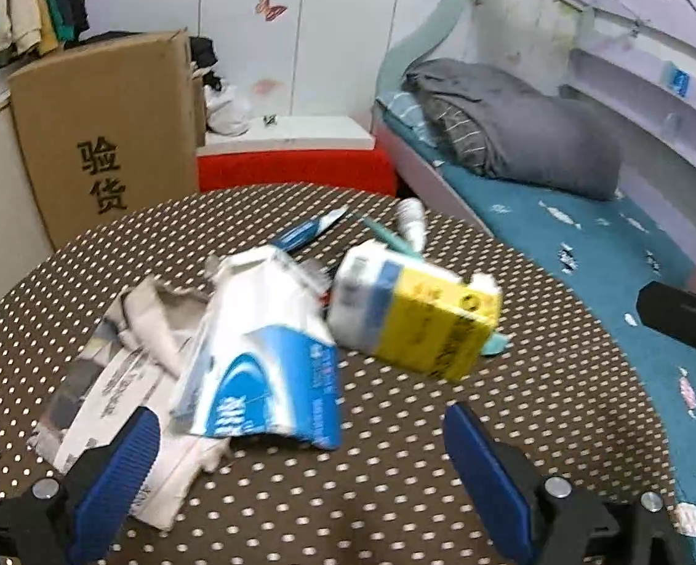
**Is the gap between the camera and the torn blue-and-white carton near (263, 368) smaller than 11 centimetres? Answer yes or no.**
no

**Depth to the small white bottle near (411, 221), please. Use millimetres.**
337

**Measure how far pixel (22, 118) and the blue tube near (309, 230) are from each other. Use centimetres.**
87.3

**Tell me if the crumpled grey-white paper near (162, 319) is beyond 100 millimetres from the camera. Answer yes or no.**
yes

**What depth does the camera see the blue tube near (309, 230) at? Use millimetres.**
317

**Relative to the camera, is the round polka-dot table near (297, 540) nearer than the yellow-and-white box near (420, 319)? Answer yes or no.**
yes

